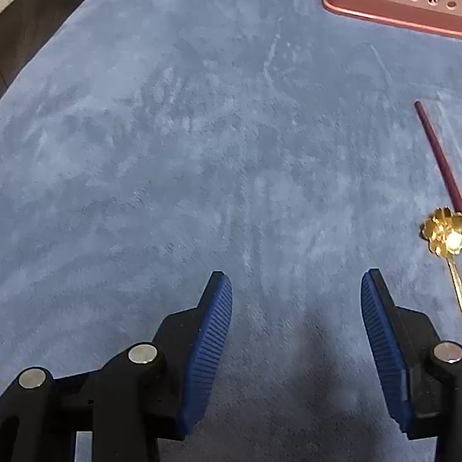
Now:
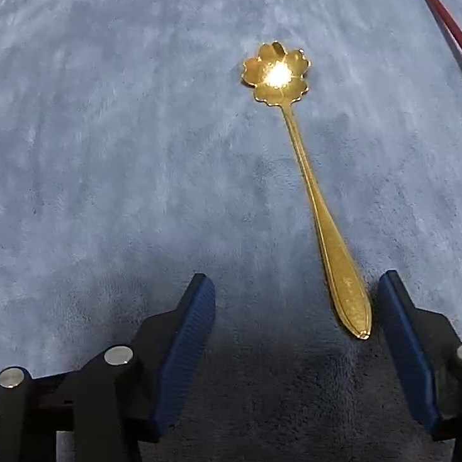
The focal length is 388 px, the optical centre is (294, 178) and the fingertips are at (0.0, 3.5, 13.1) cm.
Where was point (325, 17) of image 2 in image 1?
out of view
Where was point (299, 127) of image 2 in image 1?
[458, 274]
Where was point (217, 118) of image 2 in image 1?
[405, 264]
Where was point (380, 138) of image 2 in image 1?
out of view
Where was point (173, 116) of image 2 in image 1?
[373, 261]
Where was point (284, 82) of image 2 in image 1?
[458, 246]
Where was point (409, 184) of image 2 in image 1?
out of view
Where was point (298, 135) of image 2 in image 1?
[458, 280]
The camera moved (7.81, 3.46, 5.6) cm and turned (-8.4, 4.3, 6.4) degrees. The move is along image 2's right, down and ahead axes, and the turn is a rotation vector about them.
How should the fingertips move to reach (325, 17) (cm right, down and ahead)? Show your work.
Match in image 1: out of view, so can't triangulate
Depth ≈ 18.5 cm
Right of the camera ≈ 1.6 cm
Down from the camera ≈ -8.1 cm
Offset = (right, down, depth) − fingertips = (1.6, -8.1, 18.5) − (0.0, 3.5, 13.1) = (1.6, -11.6, 5.4) cm
Would the fingertips close on that exact spot? no
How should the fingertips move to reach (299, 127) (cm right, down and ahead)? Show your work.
Match in image 1: (458, 274)
Lens distortion: too large to triangulate
Depth ≈ 15.3 cm
Right of the camera = (x − centre x) × depth ÷ focal length = (299 − 294) × 15.3 ÷ 388 = 0.2 cm
Down from the camera = (y − centre y) × depth ÷ focal length = (127 − 178) × 15.3 ÷ 388 = -2.0 cm
Offset = (right, down, depth) − fingertips = (0.2, -2.0, 15.3) − (0.0, 3.5, 13.1) = (0.2, -5.5, 2.2) cm
Would the fingertips close on that exact spot? no
